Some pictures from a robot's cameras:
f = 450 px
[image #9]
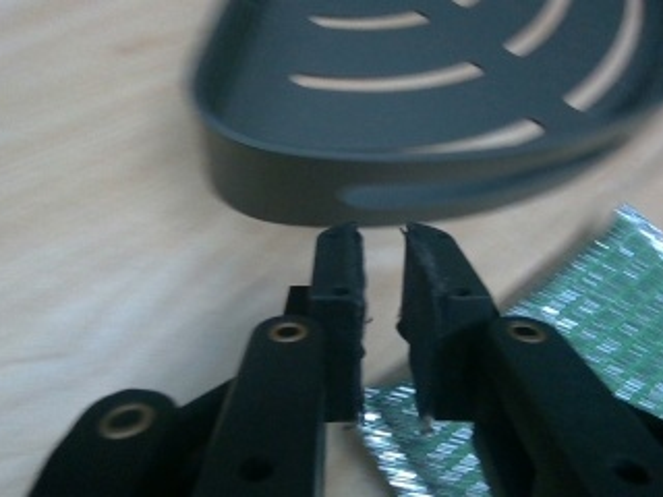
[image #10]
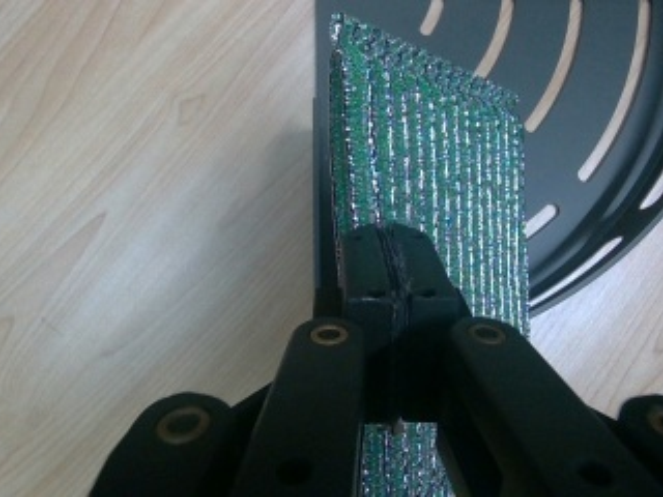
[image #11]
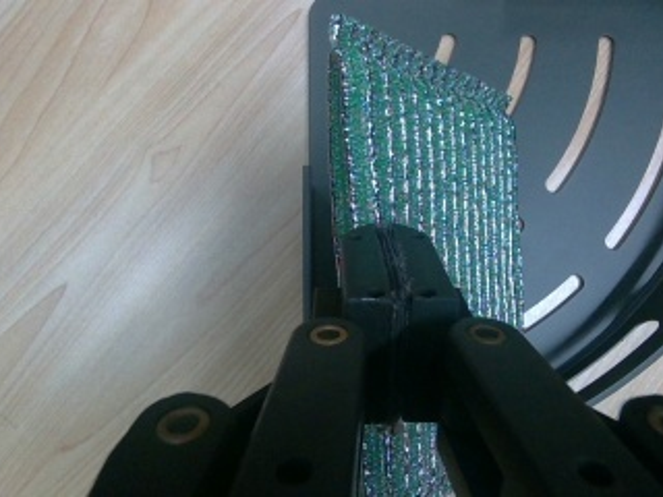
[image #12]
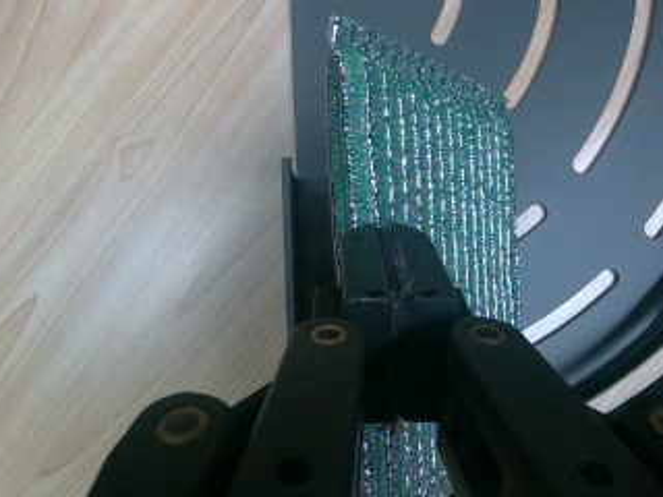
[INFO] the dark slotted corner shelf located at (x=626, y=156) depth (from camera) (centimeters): 18.5
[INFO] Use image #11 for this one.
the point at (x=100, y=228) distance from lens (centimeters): 21.4
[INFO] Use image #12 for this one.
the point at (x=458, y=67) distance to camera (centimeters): 18.9
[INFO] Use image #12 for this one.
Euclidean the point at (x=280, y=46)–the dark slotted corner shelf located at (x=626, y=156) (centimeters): 15.4
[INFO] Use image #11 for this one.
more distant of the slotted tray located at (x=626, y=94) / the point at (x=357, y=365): slotted tray located at (x=626, y=94)
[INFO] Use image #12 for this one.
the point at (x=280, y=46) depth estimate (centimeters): 19.3
